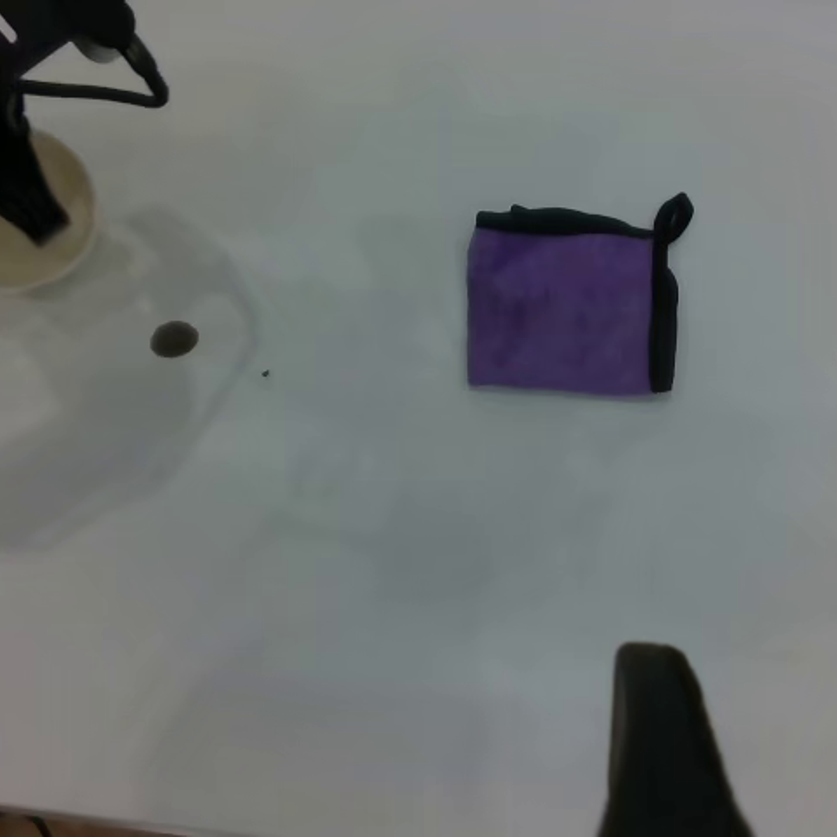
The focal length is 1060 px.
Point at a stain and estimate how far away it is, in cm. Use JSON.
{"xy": [175, 342], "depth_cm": 60.4}
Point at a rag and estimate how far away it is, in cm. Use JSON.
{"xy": [569, 313], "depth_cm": 58.7}
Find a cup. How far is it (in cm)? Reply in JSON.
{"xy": [14, 244], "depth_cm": 59.4}
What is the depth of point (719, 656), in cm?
48.3
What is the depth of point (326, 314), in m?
0.61
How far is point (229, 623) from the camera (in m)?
0.51
